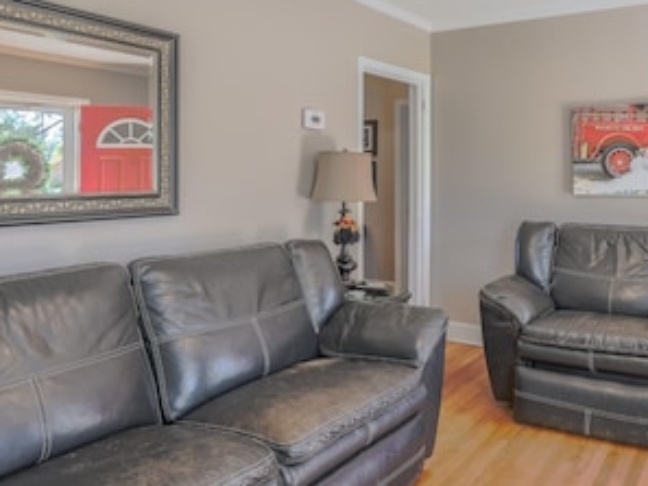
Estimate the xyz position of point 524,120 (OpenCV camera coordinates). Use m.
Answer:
(1.49, -0.90, 3.84)

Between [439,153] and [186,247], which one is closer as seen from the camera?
[186,247]

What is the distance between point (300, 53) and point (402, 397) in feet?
6.74

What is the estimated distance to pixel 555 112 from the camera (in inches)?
145

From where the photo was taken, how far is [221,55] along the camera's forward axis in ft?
9.55

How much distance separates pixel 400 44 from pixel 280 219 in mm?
1725

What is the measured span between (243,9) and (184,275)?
1.48 m

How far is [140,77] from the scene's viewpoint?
261 cm

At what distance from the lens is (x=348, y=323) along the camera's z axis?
2.62 metres

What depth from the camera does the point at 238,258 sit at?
101 inches

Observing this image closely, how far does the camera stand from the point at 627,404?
8.40 ft

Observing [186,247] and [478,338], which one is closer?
[186,247]

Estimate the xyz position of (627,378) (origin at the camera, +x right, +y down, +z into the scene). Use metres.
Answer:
(1.51, 0.67, 2.61)

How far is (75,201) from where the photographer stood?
8.12 feet

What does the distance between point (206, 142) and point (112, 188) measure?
52 cm

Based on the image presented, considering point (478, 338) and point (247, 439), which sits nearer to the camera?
point (247, 439)

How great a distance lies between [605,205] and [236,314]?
2534 mm

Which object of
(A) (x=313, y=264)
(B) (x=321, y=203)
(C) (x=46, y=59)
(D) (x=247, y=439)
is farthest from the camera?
(B) (x=321, y=203)

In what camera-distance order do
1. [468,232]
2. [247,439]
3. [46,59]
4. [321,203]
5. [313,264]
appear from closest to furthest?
[247,439] → [46,59] → [313,264] → [321,203] → [468,232]

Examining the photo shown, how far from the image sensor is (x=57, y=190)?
2.43 metres

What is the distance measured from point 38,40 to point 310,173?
59.9 inches

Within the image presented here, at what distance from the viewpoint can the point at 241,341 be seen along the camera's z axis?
2388 millimetres

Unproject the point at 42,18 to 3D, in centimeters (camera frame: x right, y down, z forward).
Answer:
(-102, -86, 230)
